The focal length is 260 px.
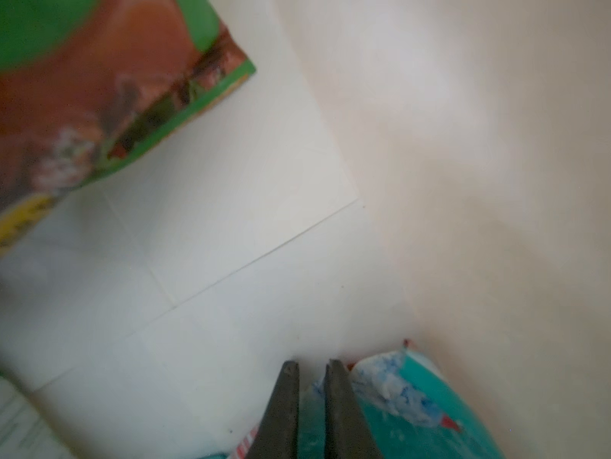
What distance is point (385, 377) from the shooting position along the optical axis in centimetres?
8.6

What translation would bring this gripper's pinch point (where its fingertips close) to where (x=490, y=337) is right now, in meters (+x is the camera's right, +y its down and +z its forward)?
(0.068, -0.011, 0.001)

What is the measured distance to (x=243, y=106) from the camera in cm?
7.9

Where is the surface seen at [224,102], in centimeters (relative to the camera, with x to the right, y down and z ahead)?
(-2.5, -3.6, 7.9)

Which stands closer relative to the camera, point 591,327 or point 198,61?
point 198,61

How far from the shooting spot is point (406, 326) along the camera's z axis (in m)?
0.093

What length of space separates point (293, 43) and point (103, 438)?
14.9cm

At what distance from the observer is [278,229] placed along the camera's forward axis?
0.085 meters

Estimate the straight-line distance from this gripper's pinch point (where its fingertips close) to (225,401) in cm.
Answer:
3.4

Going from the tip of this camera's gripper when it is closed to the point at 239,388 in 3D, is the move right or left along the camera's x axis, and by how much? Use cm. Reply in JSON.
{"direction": "left", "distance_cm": 2.7}

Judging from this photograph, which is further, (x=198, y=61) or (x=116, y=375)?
(x=116, y=375)

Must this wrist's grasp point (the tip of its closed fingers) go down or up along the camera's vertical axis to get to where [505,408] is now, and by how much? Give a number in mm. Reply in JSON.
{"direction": "down", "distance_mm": 18}

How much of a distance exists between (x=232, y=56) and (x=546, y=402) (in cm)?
16.8

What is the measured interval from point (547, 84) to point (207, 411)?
0.160 meters

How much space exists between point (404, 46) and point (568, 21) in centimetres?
5.3

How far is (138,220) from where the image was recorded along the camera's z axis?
3.34 inches

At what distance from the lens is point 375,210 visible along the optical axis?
8.5 centimetres

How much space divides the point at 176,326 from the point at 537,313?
0.439ft

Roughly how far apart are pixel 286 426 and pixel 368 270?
0.159ft

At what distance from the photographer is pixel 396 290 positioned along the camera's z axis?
90 millimetres

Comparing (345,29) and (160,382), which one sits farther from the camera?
(160,382)

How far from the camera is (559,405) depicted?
0.337 ft

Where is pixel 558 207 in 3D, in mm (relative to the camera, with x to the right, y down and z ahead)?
(90, -7, 88)

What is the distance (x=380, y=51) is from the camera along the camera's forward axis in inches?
3.00

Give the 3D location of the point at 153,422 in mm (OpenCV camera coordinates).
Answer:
(-58, 69, 100)
